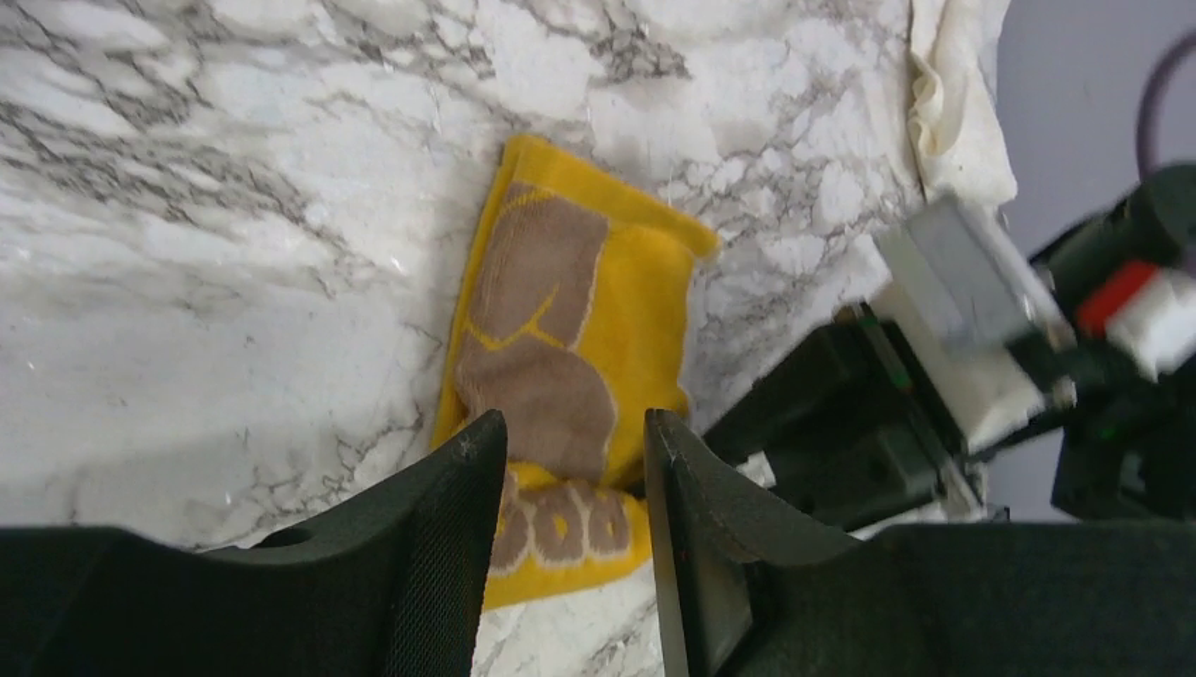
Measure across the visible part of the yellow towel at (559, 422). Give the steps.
Actual size: about 15.9 cm
Opposite edges: (526, 598), (606, 174)
Size in pixels = sqrt((606 - 526)^2 + (598 - 174)^2) = 431 px
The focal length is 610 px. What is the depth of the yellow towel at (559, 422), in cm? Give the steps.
Distance from the camera = focal length * actual size / size in pixels = 610 * 15.9 / 431 = 22.5 cm
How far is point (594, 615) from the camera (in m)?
0.28
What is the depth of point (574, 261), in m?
0.24
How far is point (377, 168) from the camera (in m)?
0.20
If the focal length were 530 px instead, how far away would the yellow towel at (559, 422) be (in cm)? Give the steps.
Distance from the camera = focal length * actual size / size in pixels = 530 * 15.9 / 431 = 19.6 cm
